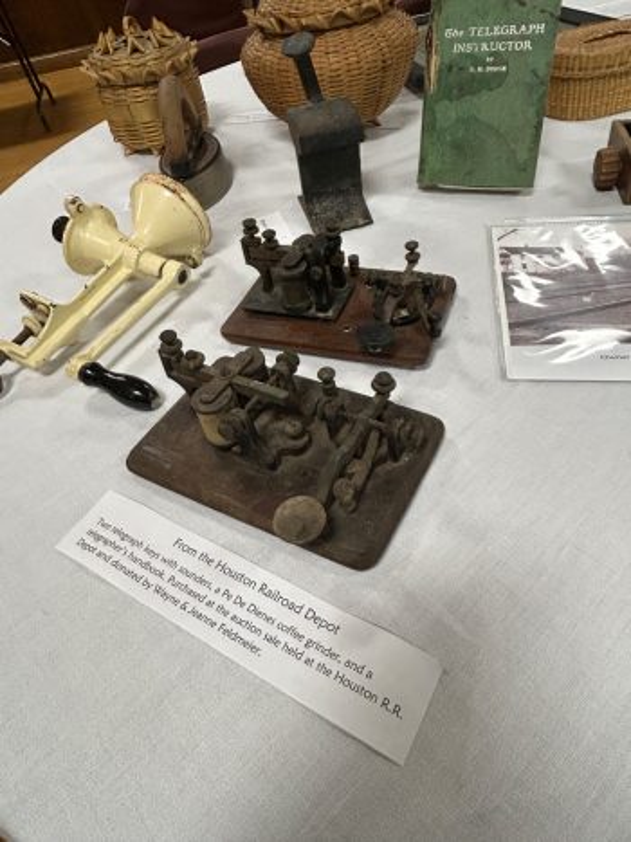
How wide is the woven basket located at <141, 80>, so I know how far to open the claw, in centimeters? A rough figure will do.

approximately 13 cm

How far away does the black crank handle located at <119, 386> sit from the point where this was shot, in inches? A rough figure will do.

approximately 29 in

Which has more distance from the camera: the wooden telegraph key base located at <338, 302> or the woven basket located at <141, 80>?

the woven basket

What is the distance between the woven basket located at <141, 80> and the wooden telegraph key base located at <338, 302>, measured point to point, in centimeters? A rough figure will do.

approximately 37 cm

